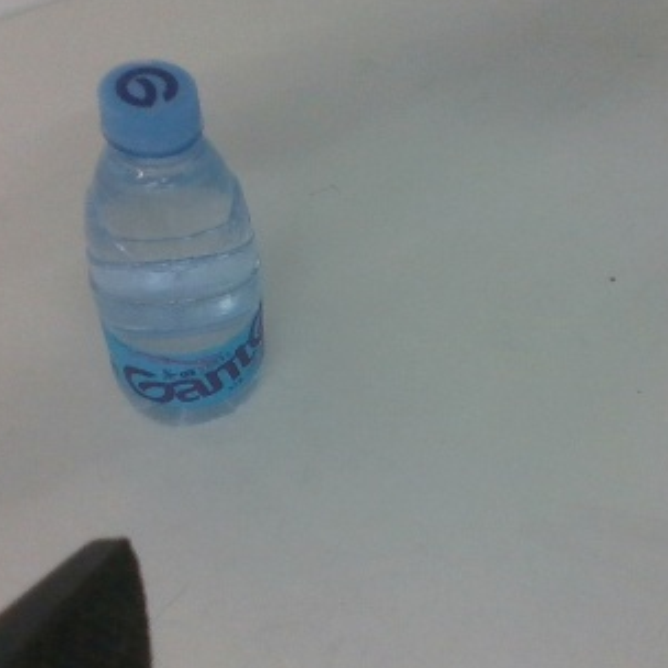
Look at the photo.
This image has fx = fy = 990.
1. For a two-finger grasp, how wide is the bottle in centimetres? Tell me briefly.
Looks like 5.8 centimeters.
